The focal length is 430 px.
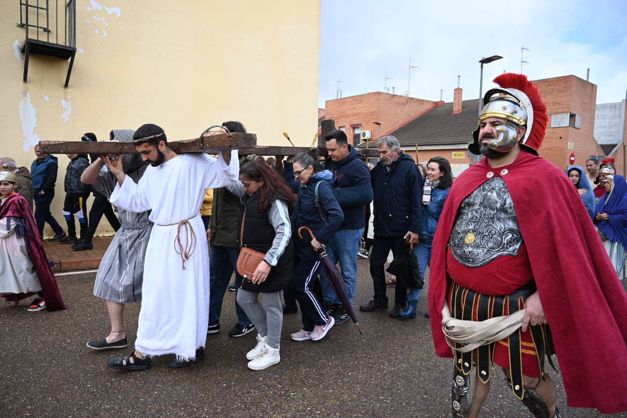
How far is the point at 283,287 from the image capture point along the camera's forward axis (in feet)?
11.9

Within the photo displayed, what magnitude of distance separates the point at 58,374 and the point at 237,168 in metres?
2.18

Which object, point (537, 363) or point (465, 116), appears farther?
point (465, 116)

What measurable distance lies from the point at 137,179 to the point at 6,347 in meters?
1.94

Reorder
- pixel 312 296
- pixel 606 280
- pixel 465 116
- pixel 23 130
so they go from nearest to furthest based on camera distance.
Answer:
pixel 606 280, pixel 312 296, pixel 23 130, pixel 465 116

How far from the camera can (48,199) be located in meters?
7.58

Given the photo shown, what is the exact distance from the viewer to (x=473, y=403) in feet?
8.07

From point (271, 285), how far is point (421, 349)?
5.38 feet

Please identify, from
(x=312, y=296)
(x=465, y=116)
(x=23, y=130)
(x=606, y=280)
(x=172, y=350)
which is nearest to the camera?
(x=606, y=280)

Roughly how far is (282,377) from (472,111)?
3033 centimetres

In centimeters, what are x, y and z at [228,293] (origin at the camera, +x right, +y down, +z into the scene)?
(-114, 114, 581)

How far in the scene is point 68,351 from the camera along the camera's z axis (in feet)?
12.8

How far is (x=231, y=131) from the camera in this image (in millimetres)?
4250

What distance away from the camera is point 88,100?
848cm

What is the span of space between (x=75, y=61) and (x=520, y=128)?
337 inches

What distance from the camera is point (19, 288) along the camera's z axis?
4848 millimetres

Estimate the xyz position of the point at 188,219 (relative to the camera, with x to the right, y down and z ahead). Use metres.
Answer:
(-1.01, 0.09, 3.52)

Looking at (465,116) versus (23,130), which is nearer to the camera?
(23,130)

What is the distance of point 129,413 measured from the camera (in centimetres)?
296

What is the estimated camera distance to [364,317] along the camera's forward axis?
16.3 ft

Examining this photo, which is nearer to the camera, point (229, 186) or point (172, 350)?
point (172, 350)

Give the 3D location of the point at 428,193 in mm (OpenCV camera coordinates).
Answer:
(1379, -183, 5203)

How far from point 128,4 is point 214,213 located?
6.71m
